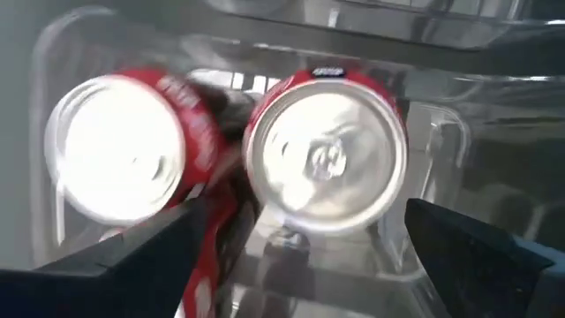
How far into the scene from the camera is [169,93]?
0.10m

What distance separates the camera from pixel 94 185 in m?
0.11

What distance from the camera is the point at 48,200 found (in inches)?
10.27

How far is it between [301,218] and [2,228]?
33.3cm

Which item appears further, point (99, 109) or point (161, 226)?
point (99, 109)

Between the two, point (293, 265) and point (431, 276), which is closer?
point (431, 276)

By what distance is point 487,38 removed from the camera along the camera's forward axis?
19.0 cm

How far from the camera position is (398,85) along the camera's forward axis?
20.4 cm

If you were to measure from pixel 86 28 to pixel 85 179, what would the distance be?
0.608 feet

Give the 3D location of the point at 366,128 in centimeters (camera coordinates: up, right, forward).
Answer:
(1.0, 2.5, 8.8)

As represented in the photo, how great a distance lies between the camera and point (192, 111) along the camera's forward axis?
0.345 ft

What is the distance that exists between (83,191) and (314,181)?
0.287 ft

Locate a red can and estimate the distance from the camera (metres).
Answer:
[326,159], 0.090 metres

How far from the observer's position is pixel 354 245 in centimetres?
22.9

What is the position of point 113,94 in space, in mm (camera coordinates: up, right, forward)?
(23, -60, 99)

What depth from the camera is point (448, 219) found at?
0.09 metres

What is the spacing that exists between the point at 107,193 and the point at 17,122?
0.23 meters
